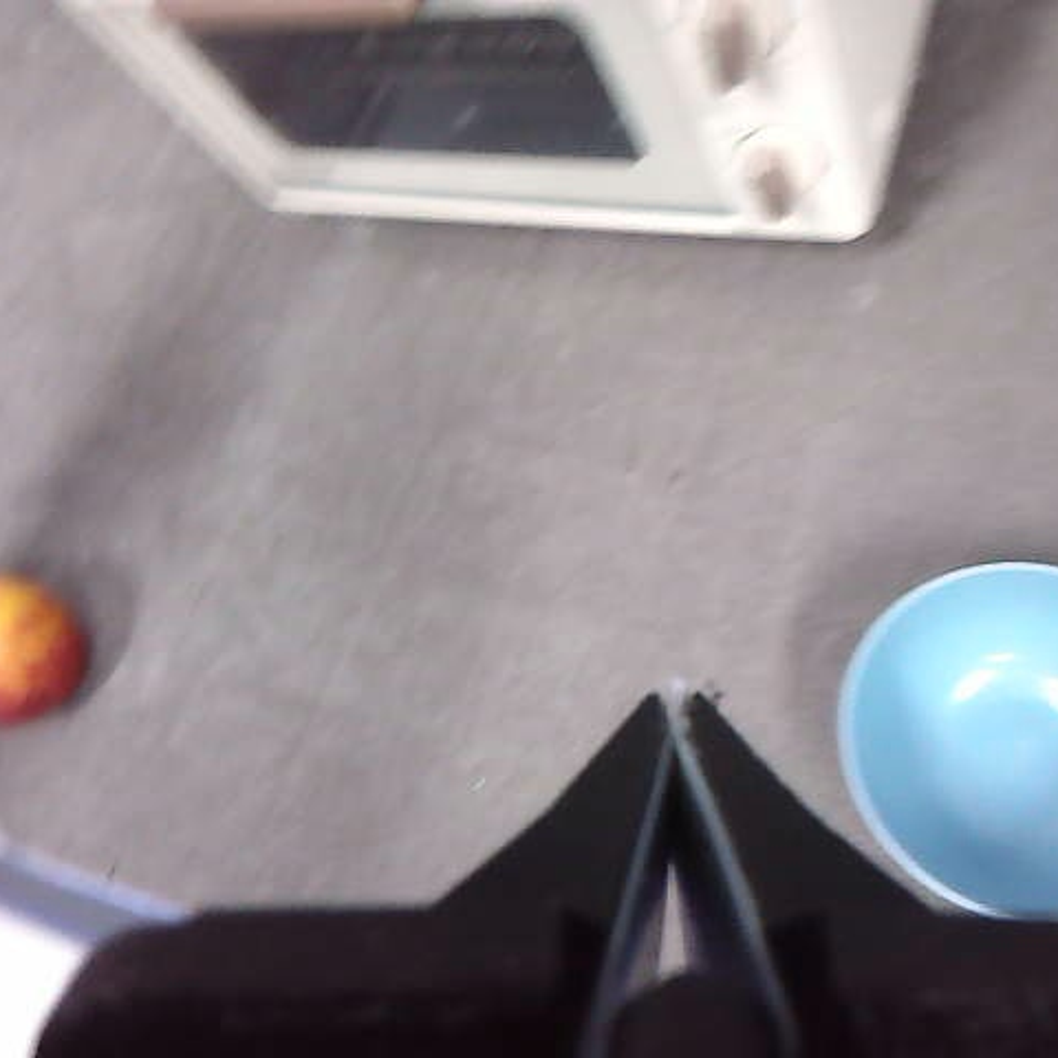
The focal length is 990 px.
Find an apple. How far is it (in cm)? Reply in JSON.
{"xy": [23, 640], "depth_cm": 49.1}
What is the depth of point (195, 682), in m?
0.506
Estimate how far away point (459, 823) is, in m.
0.439
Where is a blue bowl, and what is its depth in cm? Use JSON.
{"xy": [1037, 732], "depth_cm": 37.1}
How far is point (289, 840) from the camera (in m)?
0.457
